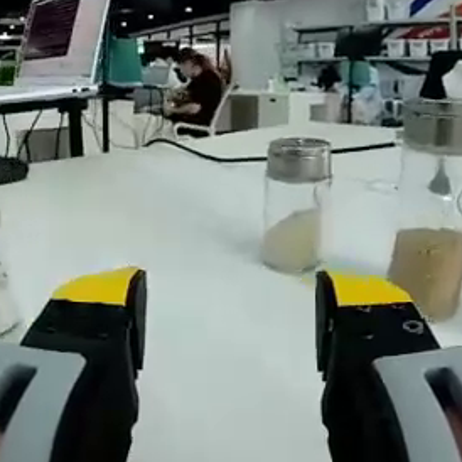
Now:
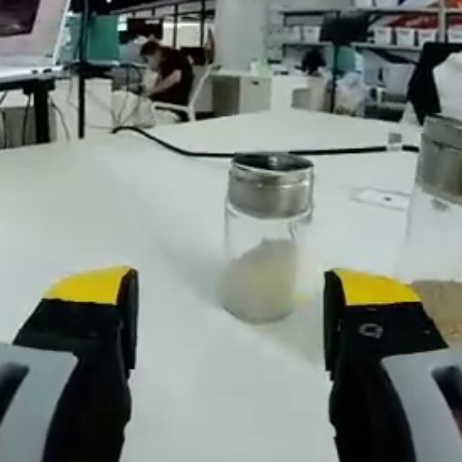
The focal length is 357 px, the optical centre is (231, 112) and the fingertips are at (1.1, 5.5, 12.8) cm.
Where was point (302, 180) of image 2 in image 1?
[322, 153]
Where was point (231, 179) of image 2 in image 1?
[269, 157]
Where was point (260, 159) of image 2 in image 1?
[287, 142]
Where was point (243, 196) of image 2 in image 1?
[277, 166]
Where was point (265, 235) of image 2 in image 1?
[295, 207]
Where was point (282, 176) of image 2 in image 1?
[306, 150]
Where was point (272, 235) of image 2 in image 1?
[300, 206]
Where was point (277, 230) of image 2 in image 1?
[304, 199]
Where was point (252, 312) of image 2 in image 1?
[286, 263]
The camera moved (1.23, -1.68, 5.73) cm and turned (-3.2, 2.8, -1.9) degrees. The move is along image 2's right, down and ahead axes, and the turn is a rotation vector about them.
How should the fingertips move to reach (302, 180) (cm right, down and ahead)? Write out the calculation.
Same point in image 1: (322, 153)
Lens distortion: small
Without the rotation = (322, 153) rotated by (3.2, -2.8, 1.9) degrees = (302, 135)
Shift in y = 135 − 180 = -45 px
Pixels from centre = 135 − 112 = 23 px
Depth = (focal length × move down − pixels from centre × move ahead) / shift = (357 × (-1.68) − 23 × 5.73) / (-45) = (-599.76 − 131.79) / (-45) = -731.55 / (-45) = 16.3 cm
Right of the camera ≈ 3.4 cm
Down from the camera ≈ 3.2 cm
From the fingertips = (right, down, depth) − fingertips = (3.4, 3.2, 16.3) − (1.1, 5.5, 12.8) = (2.3, -2.3, 3.5) cm
Between the fingers? no
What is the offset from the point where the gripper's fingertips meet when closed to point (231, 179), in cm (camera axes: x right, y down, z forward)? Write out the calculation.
Same point in image 1: (269, 157)
Lens distortion: small
Without the rotation = (269, 157) rotated by (3.2, -2.8, 1.9) degrees = (250, 138)
Shift in y = 138 − 179 = -41 px
Pixels from centre = 138 − 112 = 26 px
Depth = (focal length × move down − pixels from centre × move ahead) / shift = (357 × (-1.68) − 26 × 5.73) / (-41) = (-599.76 − 148.98) / (-41) = -748.74 / (-41) = 18.3 cm
Right of the camera = (x − centre x) × depth / focal length = (231 − 231) × 18.3 / 357 = 0.0 cm
Down from the camera = (y − centre y) × depth / focal length = (179 − 112) × 18.3 / 357 = 3.4 cm
From the fingertips = (right, down, depth) − fingertips = (0.0, 3.4, 18.3) − (1.1, 5.5, 12.8) = (-1.1, -2.1, 5.5) cm
Between the fingers? no
